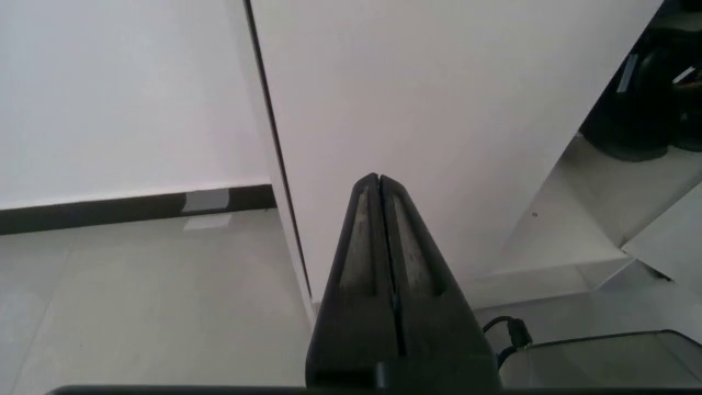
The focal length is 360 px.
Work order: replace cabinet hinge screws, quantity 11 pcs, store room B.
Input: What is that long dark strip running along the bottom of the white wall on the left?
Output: It is a baseboard.
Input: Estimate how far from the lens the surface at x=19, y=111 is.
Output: 39.9 centimetres.
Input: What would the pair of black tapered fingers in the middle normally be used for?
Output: Gripping and picking up things
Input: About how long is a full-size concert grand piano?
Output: A concert grand piano is about 2.7 metres long.
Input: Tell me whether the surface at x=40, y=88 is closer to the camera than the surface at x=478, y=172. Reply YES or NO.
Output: NO.
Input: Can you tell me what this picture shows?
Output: A black gripper points toward a white panel, with a pale floor and white wall on the left and an open white compartment holding dark objects on the right.
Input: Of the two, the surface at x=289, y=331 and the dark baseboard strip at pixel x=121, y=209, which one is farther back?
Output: The dark baseboard strip at pixel x=121, y=209.
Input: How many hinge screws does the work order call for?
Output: It calls for 11 pcs.
